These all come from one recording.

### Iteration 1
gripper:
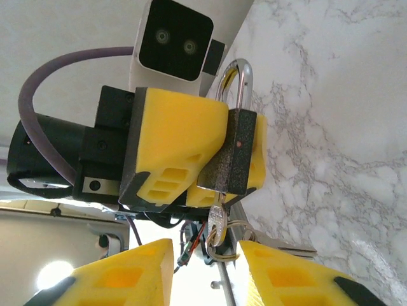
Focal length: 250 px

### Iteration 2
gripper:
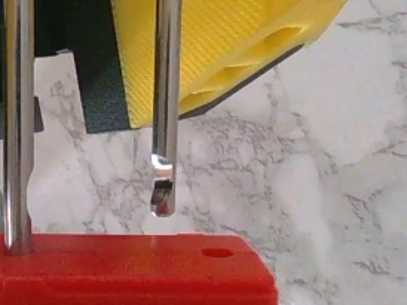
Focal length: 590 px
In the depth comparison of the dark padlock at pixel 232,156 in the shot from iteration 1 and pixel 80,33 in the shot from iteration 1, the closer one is the dark padlock at pixel 232,156 in the shot from iteration 1.
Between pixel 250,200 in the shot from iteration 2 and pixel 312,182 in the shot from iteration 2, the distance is 2.8 cm.
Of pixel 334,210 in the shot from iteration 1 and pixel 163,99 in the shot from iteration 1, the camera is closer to pixel 163,99 in the shot from iteration 1.
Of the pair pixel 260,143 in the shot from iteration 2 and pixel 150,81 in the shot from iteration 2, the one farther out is pixel 260,143 in the shot from iteration 2.
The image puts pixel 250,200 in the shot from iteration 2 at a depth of 24.4 cm.
